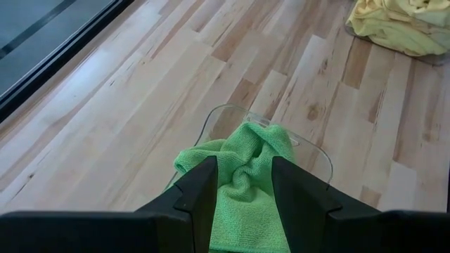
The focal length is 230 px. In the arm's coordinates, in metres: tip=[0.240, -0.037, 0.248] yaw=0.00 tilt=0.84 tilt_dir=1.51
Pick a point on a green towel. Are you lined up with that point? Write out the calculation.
Green towel: pixel (247, 228)
Spot straight below the gripper: (227, 213)
Offset right in the image: about 0.021 m
Offset up in the image: about -0.015 m
Image right, in the arm's axes = (cos(yaw), sin(yaw)) = (cos(0.00), sin(0.00)) = (1.000, 0.000)
Image up, in the arm's axes = (-sin(yaw), cos(yaw)) = (0.000, 1.000)
Move = offset right * image right + offset up * image up = 0.021 * (1.000, 0.000) + (-0.015) * (0.000, 1.000) = (0.021, -0.015) m
New position = tip + move = (0.240, -0.037) + (0.021, -0.015) = (0.261, -0.052) m
Distance to move = sqrt(0.021^2 + (-0.015)^2) = 0.026 m
Lined up (within 0.02 m)? 0.026 >= 0.02, so no
